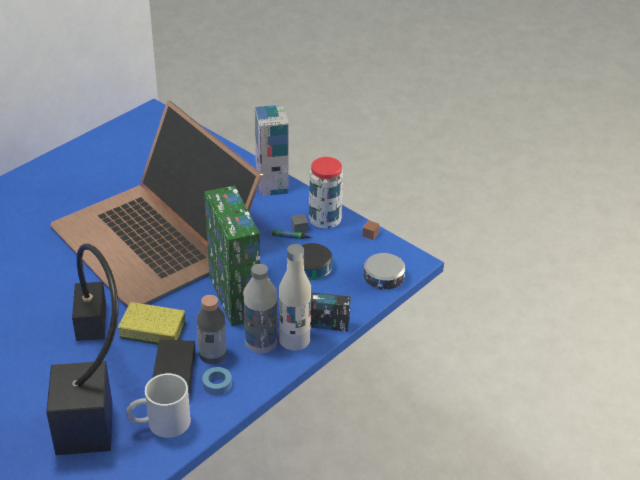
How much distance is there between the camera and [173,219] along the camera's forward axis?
2336 millimetres

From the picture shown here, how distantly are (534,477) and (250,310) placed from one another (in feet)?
4.121

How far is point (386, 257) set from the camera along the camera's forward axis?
2.218 metres

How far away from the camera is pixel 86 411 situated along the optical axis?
1780 mm

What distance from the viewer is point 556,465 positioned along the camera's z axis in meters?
2.911

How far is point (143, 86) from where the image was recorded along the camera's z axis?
8.820 feet

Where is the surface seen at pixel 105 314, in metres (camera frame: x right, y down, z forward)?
(-0.426, 0.148, 2.106)

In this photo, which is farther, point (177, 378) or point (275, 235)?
point (275, 235)

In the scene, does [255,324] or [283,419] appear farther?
[283,419]

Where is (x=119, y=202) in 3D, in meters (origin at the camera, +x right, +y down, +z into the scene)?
(-0.450, -0.084, 2.378)

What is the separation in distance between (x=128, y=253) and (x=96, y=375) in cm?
45.9

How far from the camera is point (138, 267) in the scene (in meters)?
2.211

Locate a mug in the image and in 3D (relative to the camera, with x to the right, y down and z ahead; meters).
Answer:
(164, 415), at (-0.270, 0.305, 1.842)

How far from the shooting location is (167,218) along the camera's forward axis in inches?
92.05

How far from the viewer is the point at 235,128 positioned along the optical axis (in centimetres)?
414.6

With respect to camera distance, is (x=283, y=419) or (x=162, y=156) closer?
(x=162, y=156)

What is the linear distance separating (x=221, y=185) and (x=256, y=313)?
368 mm

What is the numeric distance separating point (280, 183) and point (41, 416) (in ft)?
2.586
